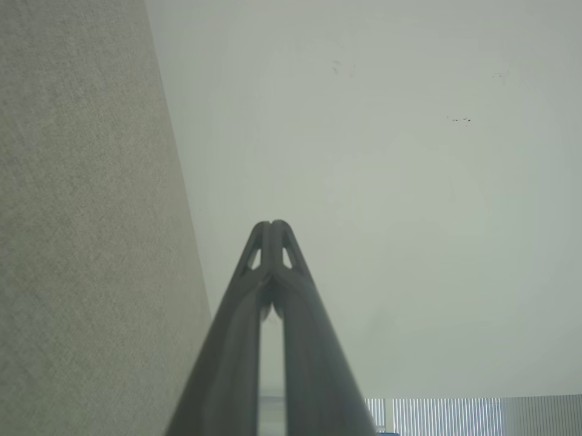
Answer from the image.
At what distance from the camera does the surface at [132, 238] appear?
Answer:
The camera is 26.2 centimetres from the surface at [132, 238].
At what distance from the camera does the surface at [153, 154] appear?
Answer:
The camera is 30.6 centimetres from the surface at [153, 154].
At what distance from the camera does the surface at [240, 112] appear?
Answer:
The camera is 56.1 centimetres from the surface at [240, 112].
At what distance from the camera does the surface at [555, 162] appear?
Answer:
The camera is 63.7 centimetres from the surface at [555, 162].
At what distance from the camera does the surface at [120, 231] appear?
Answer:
The camera is 24.2 centimetres from the surface at [120, 231].
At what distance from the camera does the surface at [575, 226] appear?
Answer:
The camera is 74.3 centimetres from the surface at [575, 226].
